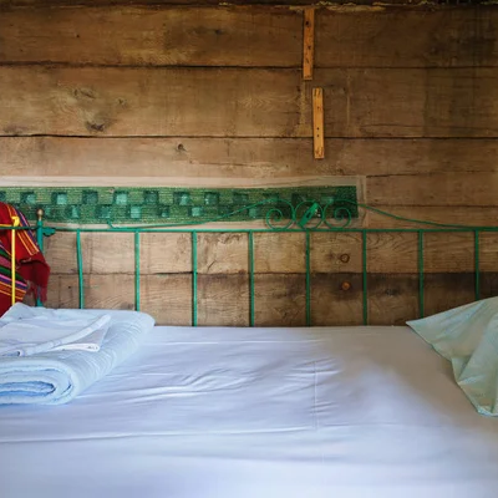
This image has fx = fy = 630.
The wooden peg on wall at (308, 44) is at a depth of 2.25 m.
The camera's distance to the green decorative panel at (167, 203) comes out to 2.27 m.
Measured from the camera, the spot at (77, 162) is 2.26 m away.
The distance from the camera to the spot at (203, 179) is 2.27 m.
